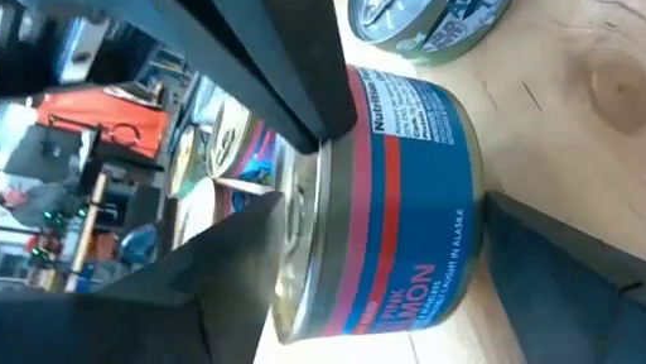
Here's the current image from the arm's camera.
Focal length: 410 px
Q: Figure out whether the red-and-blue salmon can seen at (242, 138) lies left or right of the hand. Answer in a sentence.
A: To reach the red-and-blue salmon can seen at (242, 138), the hand has to go left.
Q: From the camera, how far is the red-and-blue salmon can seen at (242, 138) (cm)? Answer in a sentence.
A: Along the camera's viewing axis, the red-and-blue salmon can seen at (242, 138) is 27.2 cm out.
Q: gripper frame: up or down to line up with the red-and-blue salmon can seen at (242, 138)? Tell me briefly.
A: The gripper should go down.
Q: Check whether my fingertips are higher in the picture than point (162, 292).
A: Yes.
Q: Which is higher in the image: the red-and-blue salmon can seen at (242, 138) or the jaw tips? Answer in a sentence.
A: The red-and-blue salmon can seen at (242, 138) is higher in the image.
